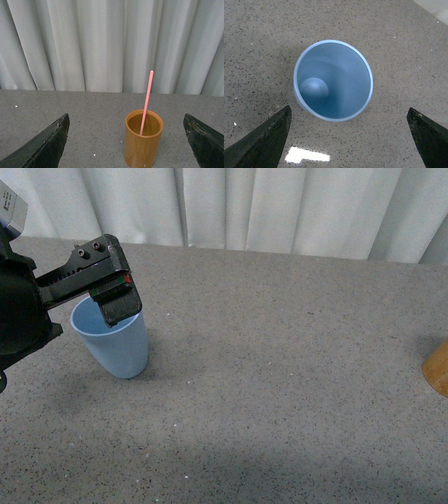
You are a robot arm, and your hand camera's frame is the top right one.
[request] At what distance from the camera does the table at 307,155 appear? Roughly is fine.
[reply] Roughly 20 centimeters from the viewpoint.
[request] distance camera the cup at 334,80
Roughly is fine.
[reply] Around 21 centimeters.
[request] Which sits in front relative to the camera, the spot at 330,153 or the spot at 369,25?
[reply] The spot at 330,153 is nearer the lens.
